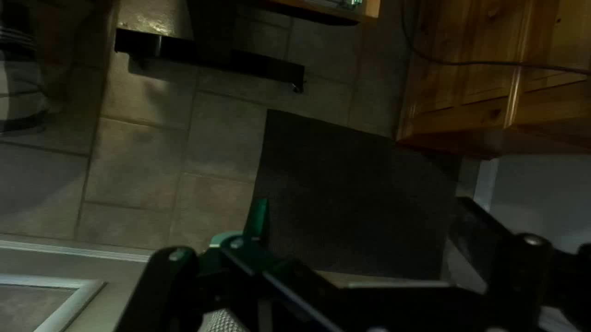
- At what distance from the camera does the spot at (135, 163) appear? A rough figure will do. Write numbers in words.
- one hundred twenty-two centimetres
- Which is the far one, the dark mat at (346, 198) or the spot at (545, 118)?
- the dark mat at (346, 198)
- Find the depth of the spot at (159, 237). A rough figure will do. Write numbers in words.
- one hundred twenty-four centimetres
